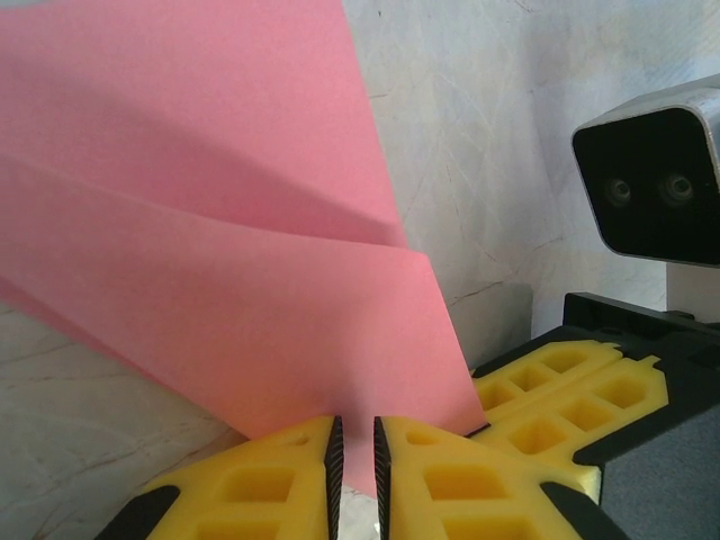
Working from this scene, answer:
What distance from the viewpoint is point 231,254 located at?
0.071 meters

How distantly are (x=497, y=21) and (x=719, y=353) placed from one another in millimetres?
103

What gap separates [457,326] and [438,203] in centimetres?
3.7

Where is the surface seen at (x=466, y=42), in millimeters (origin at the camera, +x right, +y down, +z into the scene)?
(30, -60, 115)

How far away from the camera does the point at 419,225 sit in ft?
0.362

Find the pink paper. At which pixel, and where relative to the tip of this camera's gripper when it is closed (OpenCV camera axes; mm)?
(226,282), offset (-21, -33, -22)

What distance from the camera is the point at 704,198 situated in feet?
0.336

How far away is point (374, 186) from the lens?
97 mm

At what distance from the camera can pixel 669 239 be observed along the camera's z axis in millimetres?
116

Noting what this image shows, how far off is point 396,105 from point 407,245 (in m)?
0.033

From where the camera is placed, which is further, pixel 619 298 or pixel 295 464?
pixel 619 298

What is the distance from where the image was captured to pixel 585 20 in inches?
6.45

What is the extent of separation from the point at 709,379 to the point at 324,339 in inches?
3.31

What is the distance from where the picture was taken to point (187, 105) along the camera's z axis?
6.7 cm

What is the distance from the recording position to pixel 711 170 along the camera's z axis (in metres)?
0.098

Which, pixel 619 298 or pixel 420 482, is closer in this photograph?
pixel 420 482

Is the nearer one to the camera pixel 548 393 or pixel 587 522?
pixel 587 522

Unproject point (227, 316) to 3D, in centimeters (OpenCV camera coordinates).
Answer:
(-2.0, 0.7, 7.2)
